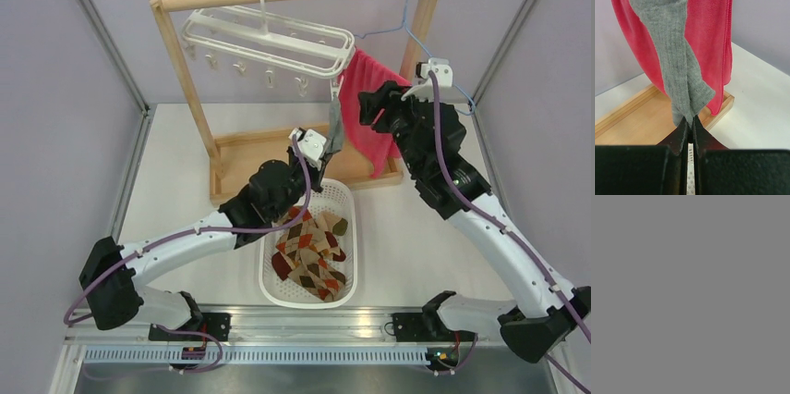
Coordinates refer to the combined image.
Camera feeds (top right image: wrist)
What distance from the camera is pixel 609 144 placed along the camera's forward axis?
1.465 ft

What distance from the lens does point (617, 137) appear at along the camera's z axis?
1.504 ft

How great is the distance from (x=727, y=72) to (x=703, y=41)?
0.321 ft

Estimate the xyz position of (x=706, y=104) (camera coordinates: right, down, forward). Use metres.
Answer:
(0.012, 0.006, 0.136)

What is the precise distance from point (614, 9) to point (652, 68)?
0.160 meters

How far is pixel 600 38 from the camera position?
492 mm

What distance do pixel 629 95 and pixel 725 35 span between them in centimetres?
40.9

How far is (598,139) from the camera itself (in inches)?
17.93

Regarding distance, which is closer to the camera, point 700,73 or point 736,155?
point 736,155

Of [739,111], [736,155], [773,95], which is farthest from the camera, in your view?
[773,95]

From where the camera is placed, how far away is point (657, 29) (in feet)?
0.338

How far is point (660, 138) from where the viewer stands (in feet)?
1.485

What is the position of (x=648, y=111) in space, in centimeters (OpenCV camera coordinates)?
(-14.3, 4.7, 51.3)

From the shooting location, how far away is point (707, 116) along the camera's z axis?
0.488 metres

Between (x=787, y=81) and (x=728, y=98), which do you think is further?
(x=787, y=81)

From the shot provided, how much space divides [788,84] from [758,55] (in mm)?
211

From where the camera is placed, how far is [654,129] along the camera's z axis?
1.546ft
